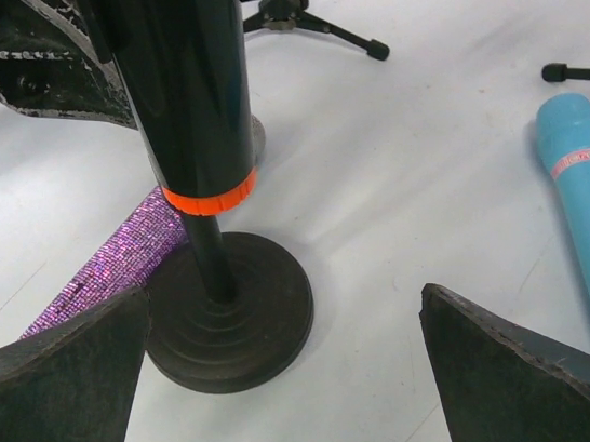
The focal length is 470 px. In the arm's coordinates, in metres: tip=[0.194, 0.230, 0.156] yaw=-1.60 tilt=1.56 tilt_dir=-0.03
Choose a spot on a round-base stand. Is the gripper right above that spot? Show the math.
Round-base stand: at (223, 345)
Where the gripper would land: (312, 431)
Error right in the image ~ -0.051 m
Error up in the image ~ 0.048 m
Image right, in the arm's axes = (cos(yaw), sin(yaw)) = (cos(-1.60), sin(-1.60)) = (-0.029, -1.000)
Image up, in the arm's axes = (-sin(yaw), cos(yaw)) = (1.000, -0.029)
Move = error right * image right + error up * image up = -0.051 * (-0.029, -1.000) + 0.048 * (1.000, -0.029) = (0.049, 0.050) m
Target = tip + move = (0.194, 0.230) + (0.049, 0.050) = (0.243, 0.280) m
Distance to move = sqrt(0.049**2 + 0.050**2) = 0.070 m
Lined up (within 0.02 m)? 0.070 >= 0.02, so no
